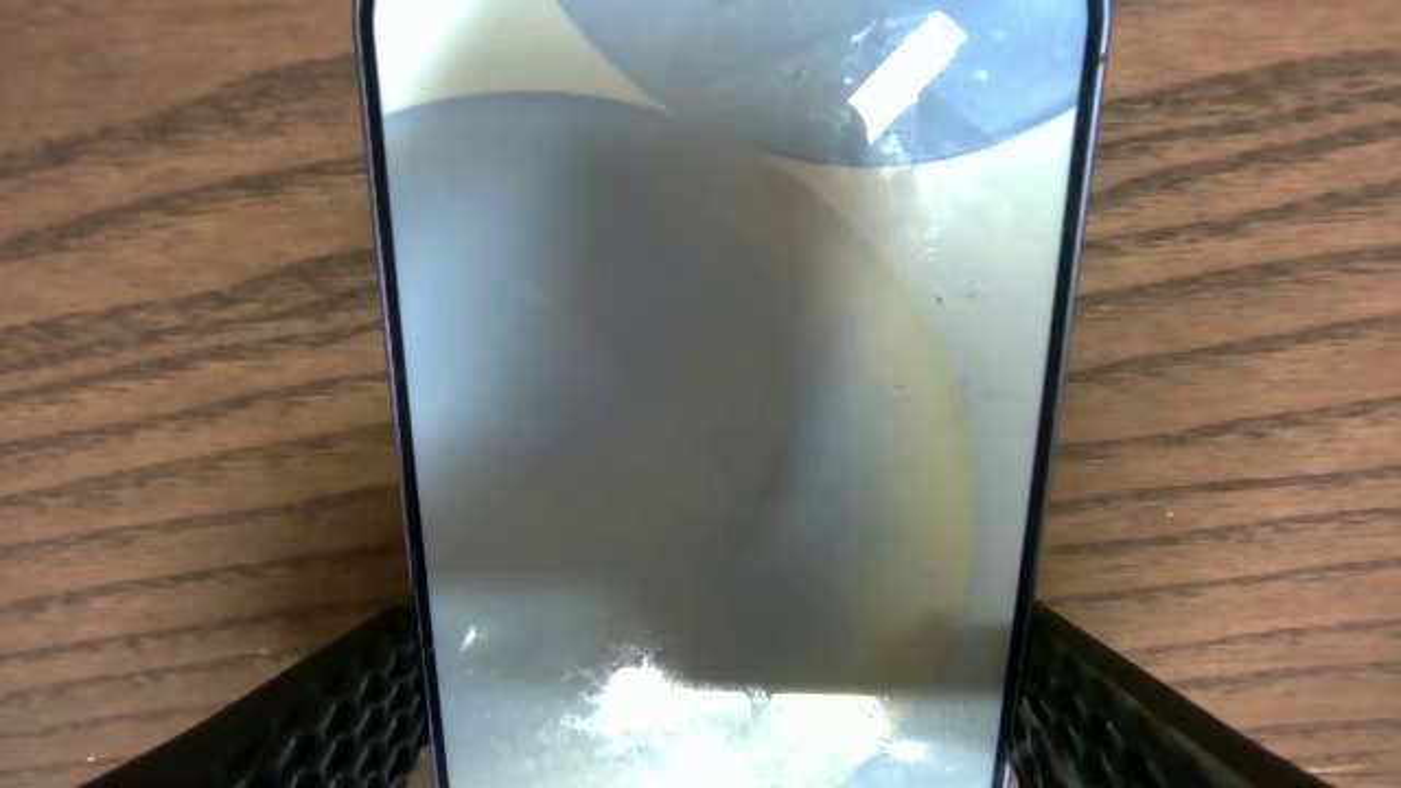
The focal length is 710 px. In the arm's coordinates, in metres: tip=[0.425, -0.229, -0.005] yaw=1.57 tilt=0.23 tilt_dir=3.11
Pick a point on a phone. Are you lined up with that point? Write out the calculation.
Phone: pixel (732, 198)
Spot straight below the gripper: (695, 646)
Error right in the picture: about 0.004 m
Error up in the picture: about 0.058 m
Picture right, in the arm's axes = (cos(yaw), sin(yaw)) = (cos(1.57), sin(1.57)) = (0.001, 1.000)
Picture up, in the arm's axes = (-sin(yaw), cos(yaw)) = (-1.000, 0.001)
Move = error right * picture right + error up * picture up = 0.004 * (0.001, 1.000) + 0.058 * (-1.000, 0.001) = (-0.058, 0.004) m
Target = tip + move = (0.425, -0.229) + (-0.058, 0.004) = (0.367, -0.225) m
Length of the move = sqrt((-0.058)^2 + 0.004^2) = 0.058 m
Lined up (within 0.02 m)? 0.058 >= 0.02, so no
